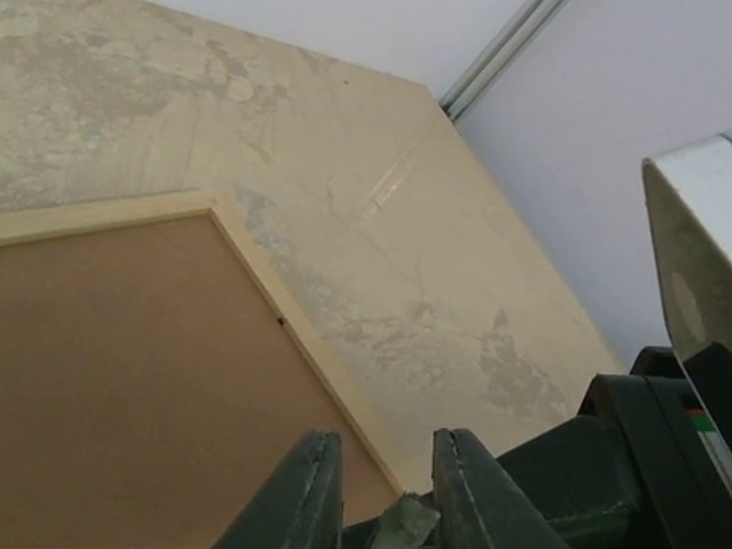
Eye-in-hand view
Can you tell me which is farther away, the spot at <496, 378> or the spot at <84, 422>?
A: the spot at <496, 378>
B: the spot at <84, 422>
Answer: A: the spot at <496, 378>
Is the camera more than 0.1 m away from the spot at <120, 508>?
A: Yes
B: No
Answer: A: Yes
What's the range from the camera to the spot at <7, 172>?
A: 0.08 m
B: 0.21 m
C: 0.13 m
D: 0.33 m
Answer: D: 0.33 m
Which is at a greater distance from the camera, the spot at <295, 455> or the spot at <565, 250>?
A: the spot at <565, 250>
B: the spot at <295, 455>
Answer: A: the spot at <565, 250>
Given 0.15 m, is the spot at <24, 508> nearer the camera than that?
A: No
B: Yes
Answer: A: No
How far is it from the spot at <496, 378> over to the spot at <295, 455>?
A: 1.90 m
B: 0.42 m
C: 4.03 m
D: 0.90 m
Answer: B: 0.42 m
